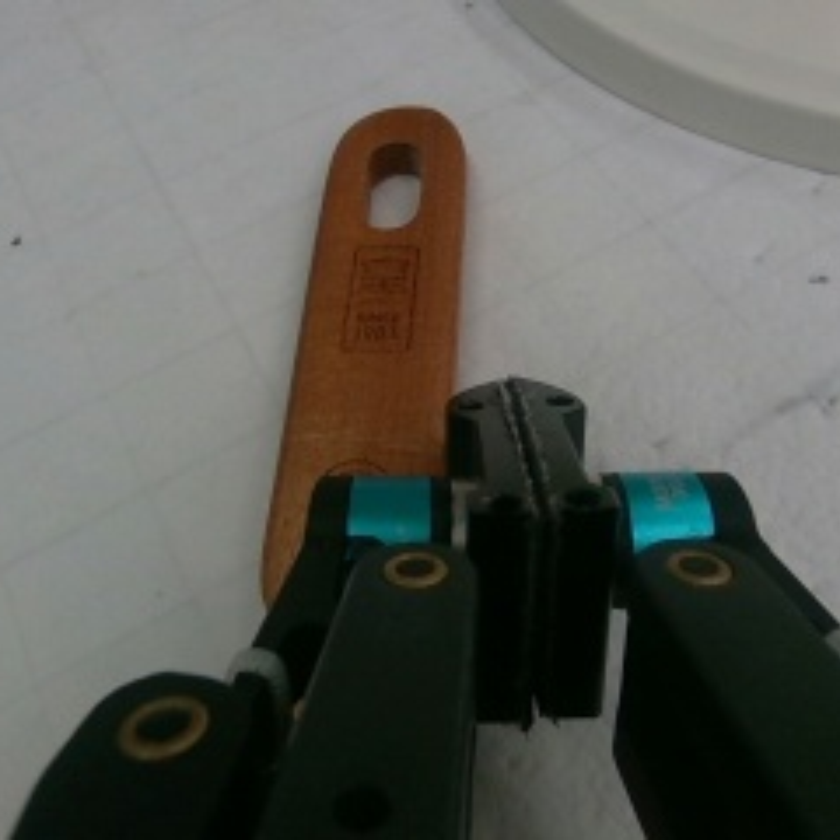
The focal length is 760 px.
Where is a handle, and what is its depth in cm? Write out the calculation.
Position in the image: (376, 341)
Endpoints: (300, 346), (452, 372)
Apparent size = √((452 - 300)² + (372 - 346)²) = 154 px
Real size ≈ 2.4 cm
Distance from the camera = focal length · real size / apparent size = 760 · 2.4 / 154 = 11.8 cm
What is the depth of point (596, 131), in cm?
13.9
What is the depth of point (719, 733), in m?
0.052
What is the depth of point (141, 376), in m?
0.122
